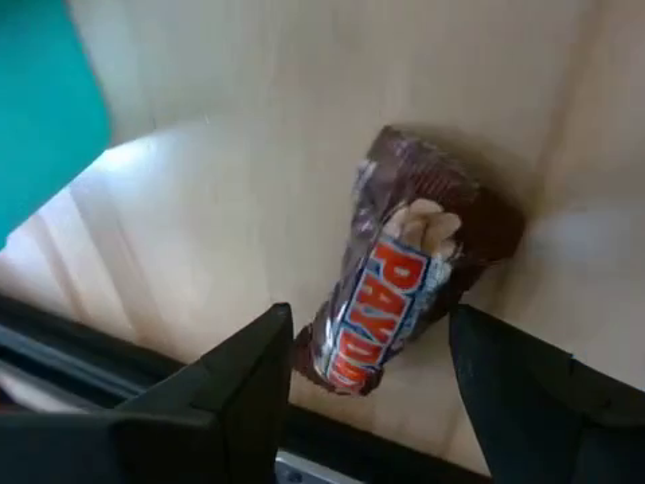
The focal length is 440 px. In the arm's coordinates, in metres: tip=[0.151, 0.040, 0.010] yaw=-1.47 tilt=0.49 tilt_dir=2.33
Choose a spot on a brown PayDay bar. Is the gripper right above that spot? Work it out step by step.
Brown PayDay bar: at (403, 291)
Going straight down, the gripper lands at: (373, 322)
Gap right in the picture ≈ 0.006 m
Gap up in the picture ≈ 0.012 m
Picture right, in the arm's axes = (cos(yaw), sin(yaw)) = (cos(-1.47), sin(-1.47)) = (0.101, -0.995)
Picture up, in the arm's axes = (-sin(yaw), cos(yaw)) = (0.995, 0.101)
Move = gap right × picture right + gap up × picture up = 0.006 × (0.101, -0.995) + 0.012 × (0.995, 0.101) = (0.013, -0.005) m
Target = tip + move = (0.151, 0.040) + (0.013, -0.005) = (0.164, 0.035) m
Length of the move = √(0.013² + (-0.005)²) = 0.014 m
Lined up (within 0.02 m)? 0.014 < 0.02, so yes
